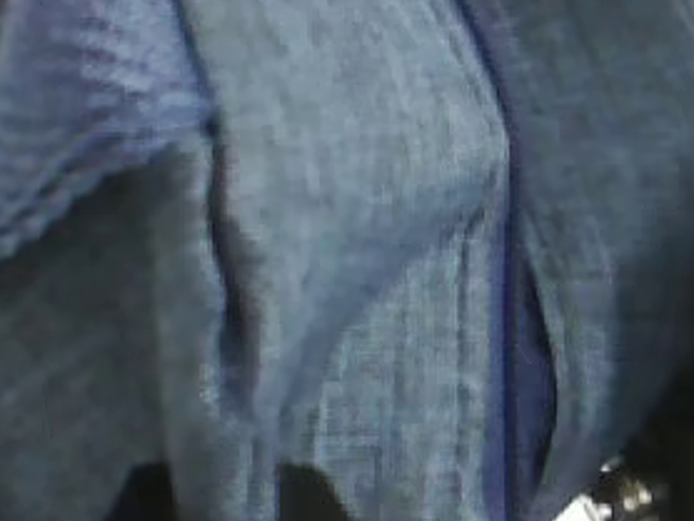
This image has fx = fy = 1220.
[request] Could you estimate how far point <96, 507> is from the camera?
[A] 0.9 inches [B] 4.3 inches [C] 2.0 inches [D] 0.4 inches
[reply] B
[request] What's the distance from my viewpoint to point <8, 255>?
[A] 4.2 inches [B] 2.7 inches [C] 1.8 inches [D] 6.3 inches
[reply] A
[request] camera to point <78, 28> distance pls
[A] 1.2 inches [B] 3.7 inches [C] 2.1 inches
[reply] B
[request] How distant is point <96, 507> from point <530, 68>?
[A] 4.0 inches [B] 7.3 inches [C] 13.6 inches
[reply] A
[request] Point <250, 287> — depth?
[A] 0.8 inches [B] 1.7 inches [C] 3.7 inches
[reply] C
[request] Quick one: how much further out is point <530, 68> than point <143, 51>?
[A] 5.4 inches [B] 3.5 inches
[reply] B
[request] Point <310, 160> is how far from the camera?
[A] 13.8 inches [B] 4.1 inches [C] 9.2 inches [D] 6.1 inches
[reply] B
